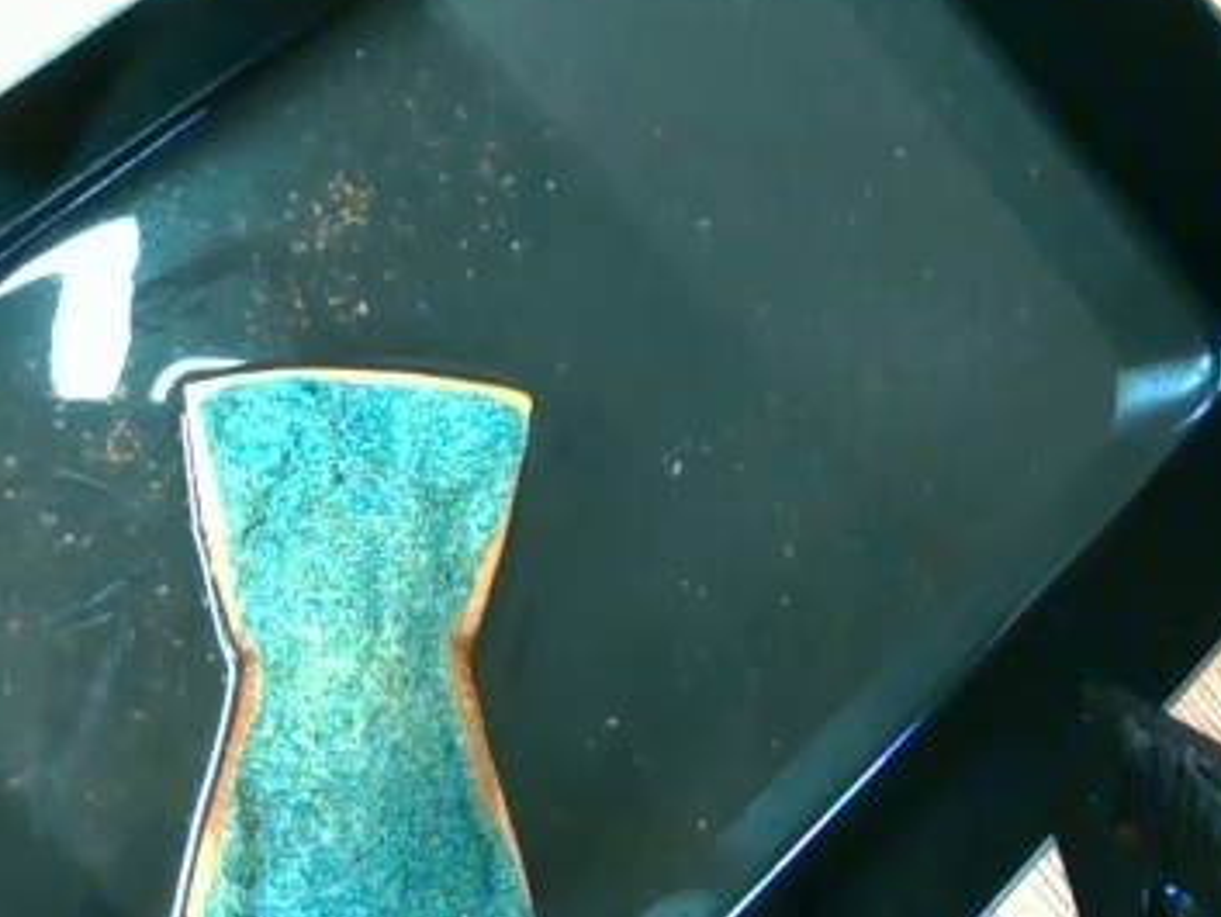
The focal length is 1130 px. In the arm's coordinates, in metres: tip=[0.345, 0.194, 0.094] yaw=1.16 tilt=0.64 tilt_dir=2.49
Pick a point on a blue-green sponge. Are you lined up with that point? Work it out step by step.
Blue-green sponge: pixel (361, 873)
Spot straight below the gripper: (402, 663)
Offset right in the image ≈ -0.005 m
Offset up in the image ≈ -0.029 m
Image right, in the arm's axes = (cos(yaw), sin(yaw)) = (cos(1.16), sin(1.16)) = (0.399, 0.917)
Image up, in the arm's axes = (-sin(yaw), cos(yaw)) = (-0.917, 0.399)
Move = offset right · image right + offset up · image up = -0.005 · (0.399, 0.917) + (-0.029) · (-0.917, 0.399) = (0.025, -0.016) m
Target = tip + move = (0.345, 0.194) + (0.025, -0.016) = (0.370, 0.178) m
Distance to move = √(0.025² + (-0.016)²) = 0.030 m
Lined up (within 0.02 m)? 0.030 ≥ 0.02, so no
